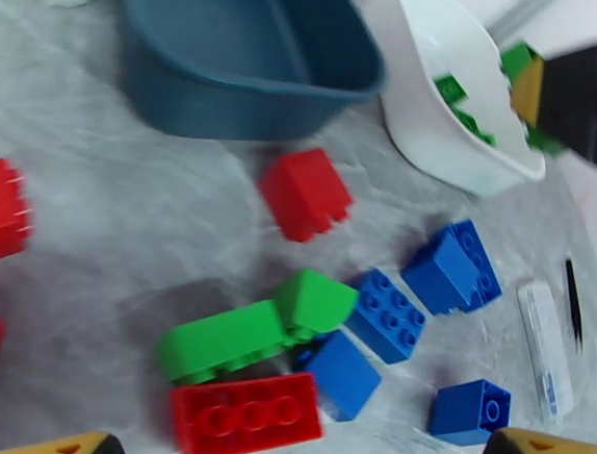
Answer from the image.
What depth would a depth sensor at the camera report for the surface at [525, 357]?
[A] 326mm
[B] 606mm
[A]
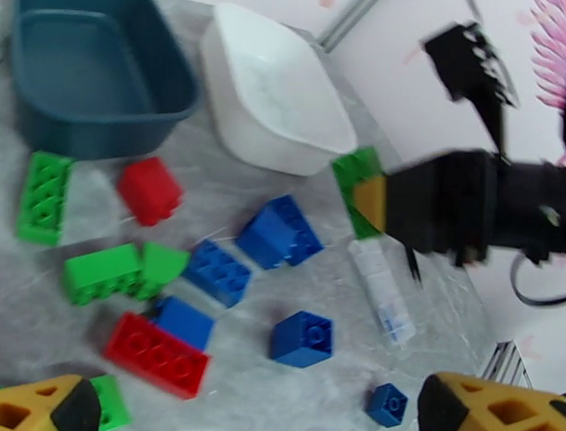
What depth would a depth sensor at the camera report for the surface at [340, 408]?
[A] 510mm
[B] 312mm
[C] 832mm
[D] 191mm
[B]
